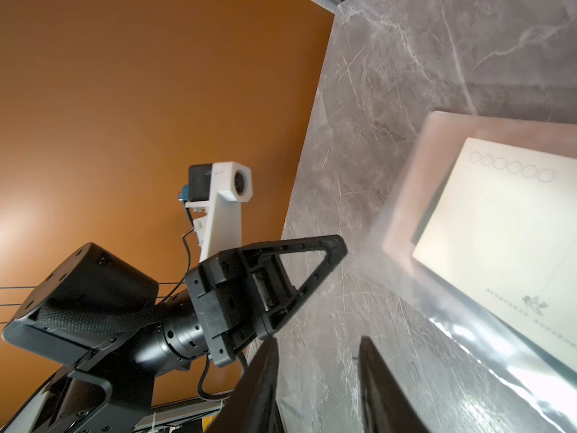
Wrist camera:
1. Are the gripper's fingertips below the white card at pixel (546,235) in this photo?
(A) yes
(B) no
A
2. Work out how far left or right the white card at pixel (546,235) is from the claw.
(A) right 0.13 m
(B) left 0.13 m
A
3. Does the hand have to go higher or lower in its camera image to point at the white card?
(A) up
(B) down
A
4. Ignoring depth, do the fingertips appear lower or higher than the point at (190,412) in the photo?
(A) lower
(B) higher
B
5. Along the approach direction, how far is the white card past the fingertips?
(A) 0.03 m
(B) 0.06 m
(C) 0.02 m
B
